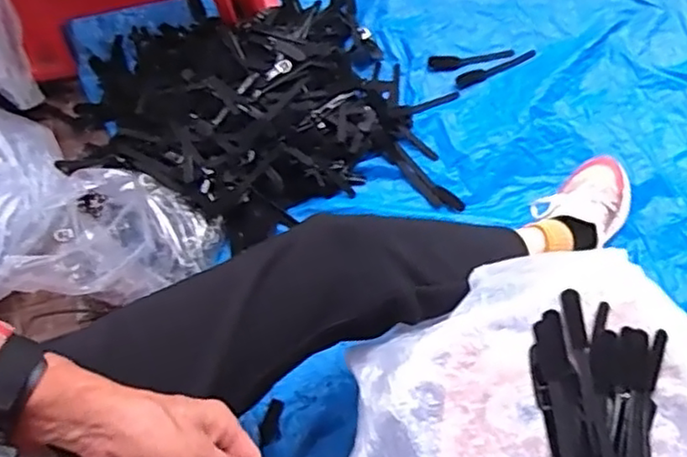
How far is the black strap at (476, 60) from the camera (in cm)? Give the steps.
Opposite edges: (426, 61), (513, 55)
Physical size ≈ 13.7 cm
Size in the image = √((513 - 426)² + (61 - 55)²) = 87 px
Focal length ≈ 650 px
Distance from the camera = focal length · physical size / size in the image = 650 · 13.7 / 87 = 102.4 cm
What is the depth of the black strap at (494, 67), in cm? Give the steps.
Opposite edges: (452, 72), (535, 51)
Physical size ≈ 13.4 cm
Size in the image = √((535 - 452)² + (72 - 51)²) = 86 px
Distance from the camera = focal length · physical size / size in the image = 650 · 13.4 / 86 = 101.3 cm
